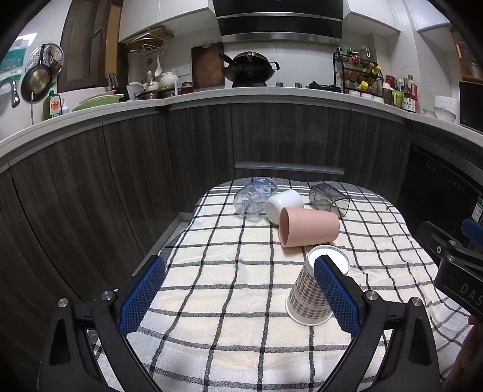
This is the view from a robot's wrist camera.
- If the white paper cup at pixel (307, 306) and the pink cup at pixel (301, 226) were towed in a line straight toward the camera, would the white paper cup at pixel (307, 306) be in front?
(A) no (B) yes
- B
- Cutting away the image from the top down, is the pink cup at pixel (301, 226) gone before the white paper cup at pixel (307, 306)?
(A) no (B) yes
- B
